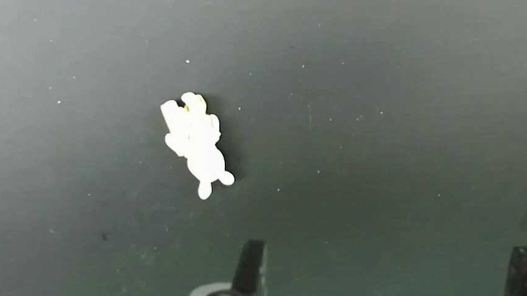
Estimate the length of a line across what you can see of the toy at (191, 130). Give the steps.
Physical size ~ 8.7 cm
Opposite edges: (175, 100), (221, 182)
Size in the image = sqrt((221 - 175)**2 + (182 - 100)**2) = 94 px
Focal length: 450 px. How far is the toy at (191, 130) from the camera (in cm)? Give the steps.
Depth = focal length * physical size / size in the image = 450 * 8.7 / 94 = 41.6 cm
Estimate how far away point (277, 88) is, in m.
0.415
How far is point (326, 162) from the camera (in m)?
0.462
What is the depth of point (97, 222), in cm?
47.6
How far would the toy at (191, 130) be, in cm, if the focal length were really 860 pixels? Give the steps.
Depth = focal length * physical size / size in the image = 860 * 8.7 / 94 = 79.6 cm
